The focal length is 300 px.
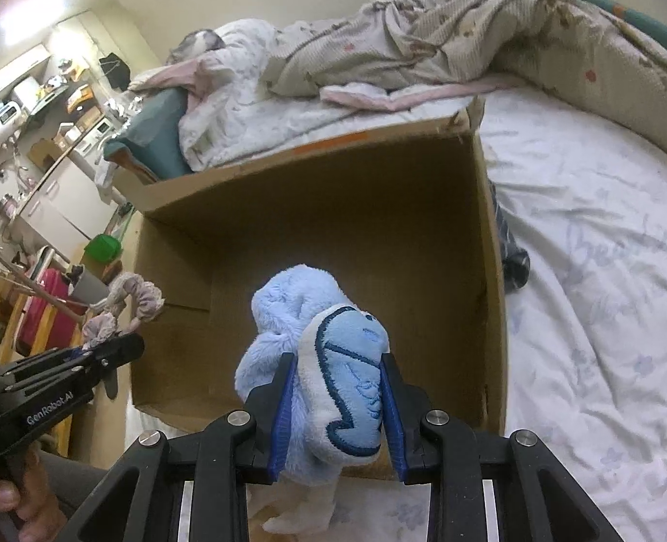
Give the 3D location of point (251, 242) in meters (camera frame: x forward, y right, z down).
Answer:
(0.310, -0.088, -0.031)

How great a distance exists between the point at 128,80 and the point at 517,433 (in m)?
3.735

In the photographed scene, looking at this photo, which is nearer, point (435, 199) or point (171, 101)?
point (435, 199)

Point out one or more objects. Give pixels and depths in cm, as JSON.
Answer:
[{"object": "light-blue plush toy", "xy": [322, 363], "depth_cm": 9.9}]

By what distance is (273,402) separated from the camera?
0.272 feet

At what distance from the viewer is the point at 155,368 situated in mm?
234

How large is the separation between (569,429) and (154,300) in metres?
0.340

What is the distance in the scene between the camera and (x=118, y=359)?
15.4 cm

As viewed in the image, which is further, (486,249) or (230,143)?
(230,143)

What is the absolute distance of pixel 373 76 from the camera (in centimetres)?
55.8

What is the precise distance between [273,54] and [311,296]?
2.563 ft

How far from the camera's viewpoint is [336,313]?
0.118 m

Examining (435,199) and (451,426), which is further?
(435,199)

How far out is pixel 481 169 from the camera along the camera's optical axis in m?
0.137

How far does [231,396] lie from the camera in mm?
275

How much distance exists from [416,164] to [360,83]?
0.523 meters

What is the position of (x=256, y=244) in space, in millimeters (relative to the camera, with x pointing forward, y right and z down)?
(306, -81, -28)

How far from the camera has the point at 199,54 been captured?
68.8cm
